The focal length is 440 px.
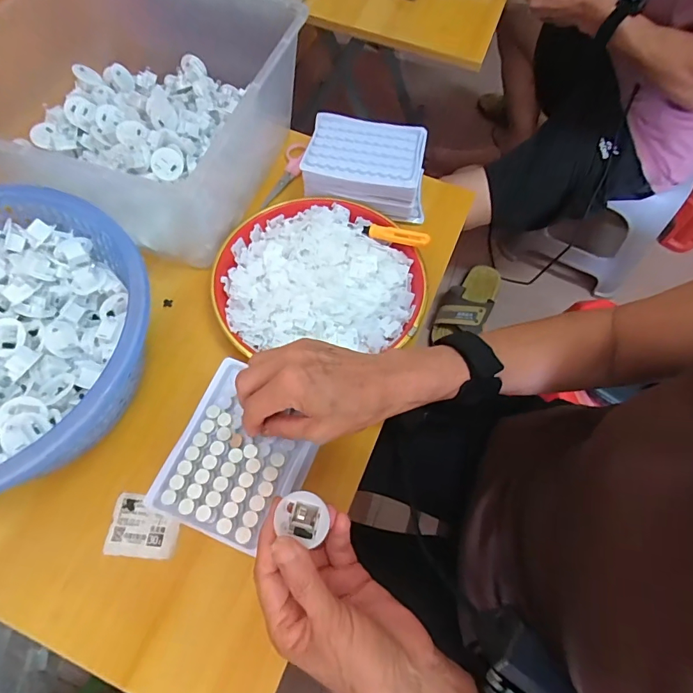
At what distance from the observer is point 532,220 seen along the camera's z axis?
867mm

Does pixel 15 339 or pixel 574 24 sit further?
pixel 574 24

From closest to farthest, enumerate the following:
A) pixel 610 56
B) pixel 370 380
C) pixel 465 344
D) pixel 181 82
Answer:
pixel 370 380 < pixel 465 344 < pixel 181 82 < pixel 610 56

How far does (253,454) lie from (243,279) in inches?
7.77

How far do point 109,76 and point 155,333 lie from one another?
35.0 cm

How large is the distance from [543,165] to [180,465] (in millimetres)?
815

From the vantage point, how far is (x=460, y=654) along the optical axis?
0.359 meters

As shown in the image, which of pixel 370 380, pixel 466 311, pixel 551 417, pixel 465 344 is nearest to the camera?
pixel 370 380

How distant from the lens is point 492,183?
84.5cm

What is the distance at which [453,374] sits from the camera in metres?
0.318

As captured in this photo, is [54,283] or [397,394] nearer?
[397,394]

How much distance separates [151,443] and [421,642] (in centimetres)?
29.1

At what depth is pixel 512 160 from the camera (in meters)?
0.833

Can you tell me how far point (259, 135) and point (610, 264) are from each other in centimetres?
86.4

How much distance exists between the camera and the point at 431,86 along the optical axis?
1.160 m

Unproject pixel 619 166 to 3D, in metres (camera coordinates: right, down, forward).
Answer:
(0.477, -0.314, 0.766)

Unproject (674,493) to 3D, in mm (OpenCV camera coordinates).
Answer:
(160, 72, 214)

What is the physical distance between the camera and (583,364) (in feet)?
1.115

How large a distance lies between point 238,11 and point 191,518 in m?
0.538

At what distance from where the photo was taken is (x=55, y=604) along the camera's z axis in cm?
34.2

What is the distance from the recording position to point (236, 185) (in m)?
0.496

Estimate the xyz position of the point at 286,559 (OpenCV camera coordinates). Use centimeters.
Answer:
(-3.3, 11.6, 24.0)

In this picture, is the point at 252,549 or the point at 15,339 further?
the point at 15,339
